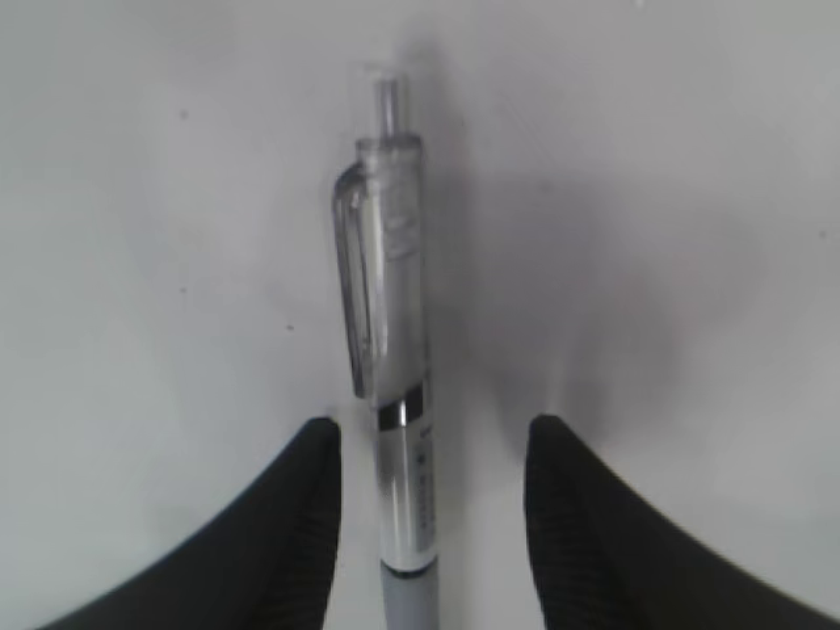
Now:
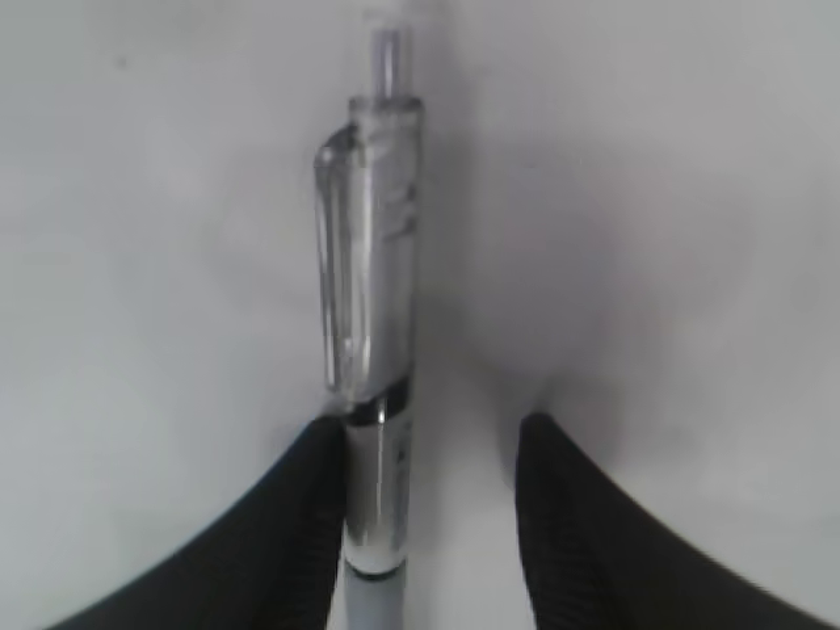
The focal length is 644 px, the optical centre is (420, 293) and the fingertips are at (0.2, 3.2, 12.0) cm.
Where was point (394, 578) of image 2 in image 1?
[426, 575]
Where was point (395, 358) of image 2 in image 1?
[412, 367]
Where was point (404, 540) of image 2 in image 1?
[433, 539]
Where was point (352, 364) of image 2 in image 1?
[372, 373]
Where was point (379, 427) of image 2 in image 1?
[402, 430]
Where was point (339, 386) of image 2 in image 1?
[363, 394]
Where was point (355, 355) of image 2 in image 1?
[374, 364]
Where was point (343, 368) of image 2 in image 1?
[365, 377]
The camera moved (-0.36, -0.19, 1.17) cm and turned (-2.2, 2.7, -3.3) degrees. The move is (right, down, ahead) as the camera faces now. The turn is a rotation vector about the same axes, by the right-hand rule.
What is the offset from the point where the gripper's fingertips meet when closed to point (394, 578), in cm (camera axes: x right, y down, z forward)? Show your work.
Same point in image 1: (426, 575)
Lens distortion: small
Without the rotation = (426, 575) rotated by (2.2, -2.7, 3.3) degrees = (380, 545)
Disparity in y = 545 - 578 = -33 px
Pixels from centre = 545 - 293 = 252 px
Depth = (focal length * move down - pixels from centre * move ahead) / disparity = (644 * (-0.19) - 252 * 1.17) / (-33) = (-122.36 - 294.84) / (-33) = -417.2 / (-33) = 12.6 cm
Right of the camera = (x - centre x) * depth / focal length = (394 - 420) * 12.6 / 644 = -0.5 cm
Down from the camera = (y - centre y) * depth / focal length = (578 - 293) * 12.6 / 644 = 5.6 cm
From the fingertips = (right, down, depth) - fingertips = (-0.5, 5.6, 12.6) - (0.2, 3.2, 12.0) = (-0.7, 2.4, 0.6) cm
If I closed now, would that point be between the fingertips? no
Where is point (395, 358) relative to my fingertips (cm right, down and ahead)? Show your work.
Same point in image 1: (412, 367)
Lens distortion: small
Without the rotation = (412, 367) rotated by (2.2, -2.7, 3.3) degrees = (378, 341)
Disparity in x = 378 - 395 = -17 px
Pixels from centre = 378 - 420 = -42 px
Depth = (focal length * move right - pixels from centre * move ahead) / disparity = (644 * (-0.36) - (-42) * 1.17) / (-17) = (-231.84 - (-49.14)) / (-17) = -182.7 / (-17) = 10.7 cm
Right of the camera = (x - centre x) * depth / focal length = (395 - 420) * 10.7 / 644 = -0.4 cm
Down from the camera = (y - centre y) * depth / focal length = (358 - 293) * 10.7 / 644 = 1.1 cm
From the fingertips = (right, down, depth) - fingertips = (-0.4, 1.1, 10.7) - (0.2, 3.2, 12.0) = (-0.6, -2.1, -1.3) cm
If I closed now, would that point be between the fingertips? no
